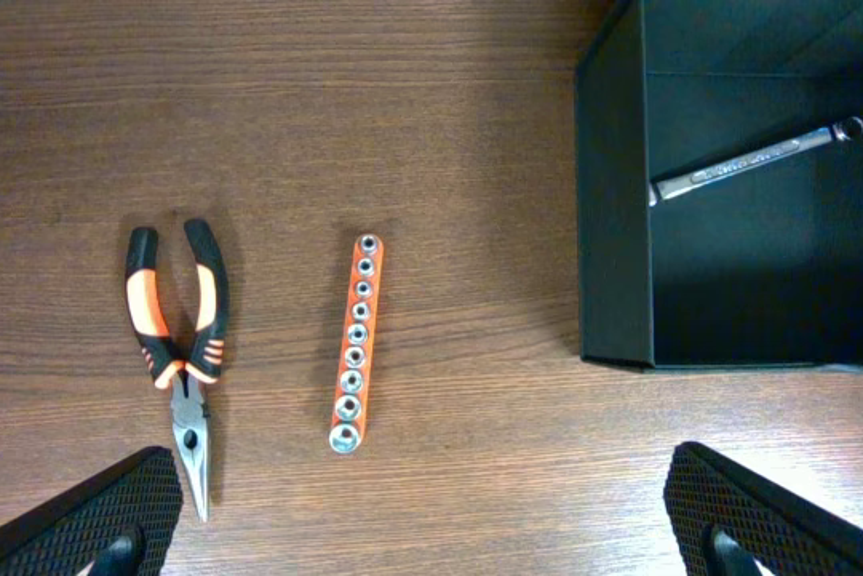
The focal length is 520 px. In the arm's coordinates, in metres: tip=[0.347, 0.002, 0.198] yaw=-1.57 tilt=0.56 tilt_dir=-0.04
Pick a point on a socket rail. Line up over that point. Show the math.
Socket rail: pixel (352, 346)
Where the gripper would land: (415, 384)
Offset right in the picture ≈ -0.034 m
Offset up in the picture ≈ 0.022 m
Picture right, in the arm's axes = (cos(yaw), sin(yaw)) = (cos(-1.57), sin(-1.57)) = (0.001, -1.000)
Picture up, in the arm's axes = (-sin(yaw), cos(yaw)) = (1.000, 0.001)
Move = offset right * picture right + offset up * picture up = -0.034 * (0.001, -1.000) + 0.022 * (1.000, 0.001) = (0.022, 0.034) m
New position = tip + move = (0.347, 0.002) + (0.022, 0.034) = (0.369, 0.036) m
Length of the move = sqrt(0.022^2 + 0.034^2) = 0.040 m
Lined up before the move (within 0.02 m)? 0.040 >= 0.02, so no
